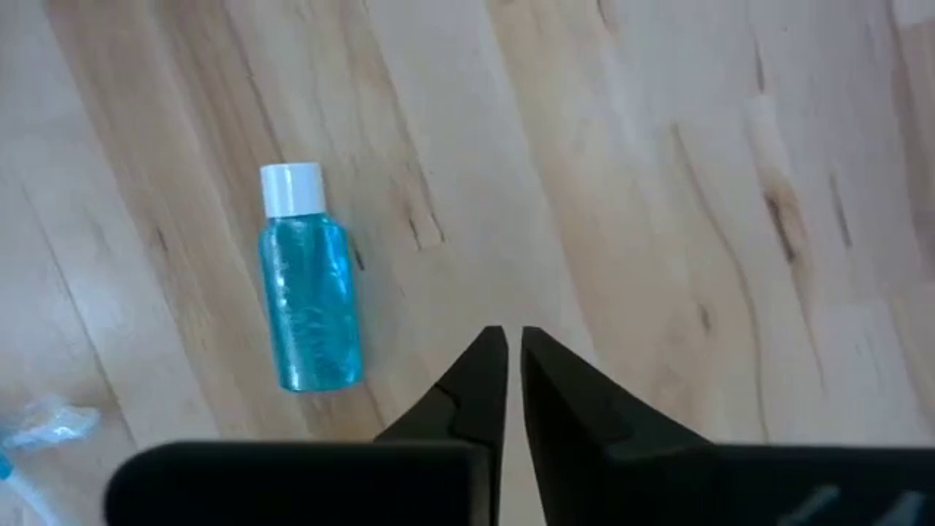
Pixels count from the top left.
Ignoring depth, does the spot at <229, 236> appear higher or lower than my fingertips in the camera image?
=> higher
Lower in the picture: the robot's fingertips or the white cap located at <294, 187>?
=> the robot's fingertips
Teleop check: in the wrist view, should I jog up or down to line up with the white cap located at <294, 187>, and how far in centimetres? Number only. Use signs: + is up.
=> 2.0
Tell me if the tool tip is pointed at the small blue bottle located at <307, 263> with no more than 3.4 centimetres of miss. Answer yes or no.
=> no
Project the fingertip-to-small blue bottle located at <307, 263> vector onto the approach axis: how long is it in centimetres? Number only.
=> 7.6
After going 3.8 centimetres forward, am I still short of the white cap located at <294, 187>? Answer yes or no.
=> yes
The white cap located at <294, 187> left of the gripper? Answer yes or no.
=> yes
